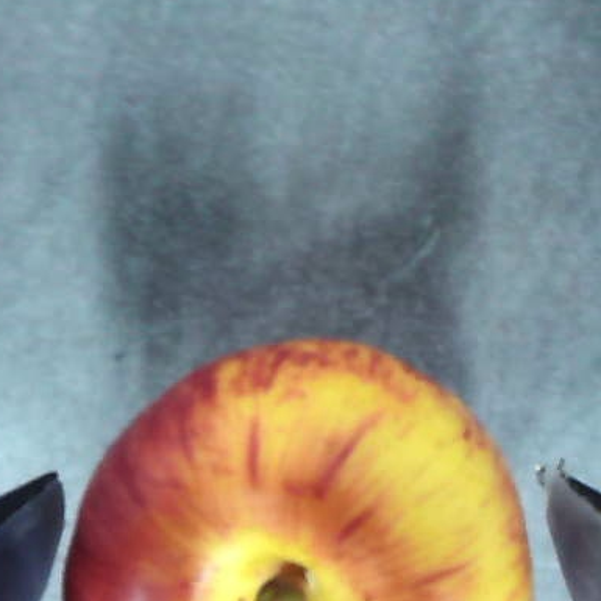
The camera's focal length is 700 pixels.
### whats the distance gripper tips -> the apple
Measure in inches. Answer in JSON.
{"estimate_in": 1.5}

